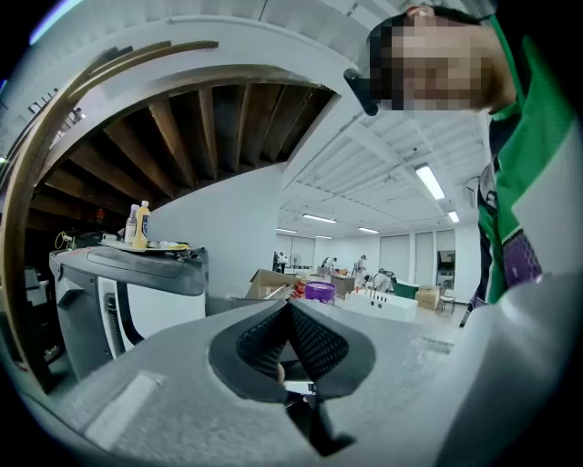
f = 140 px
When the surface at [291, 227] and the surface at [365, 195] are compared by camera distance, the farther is the surface at [291, 227].
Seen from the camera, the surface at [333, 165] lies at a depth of 7 ft.
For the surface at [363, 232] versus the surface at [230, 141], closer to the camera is the surface at [230, 141].
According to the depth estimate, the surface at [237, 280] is 5 ft from the camera.
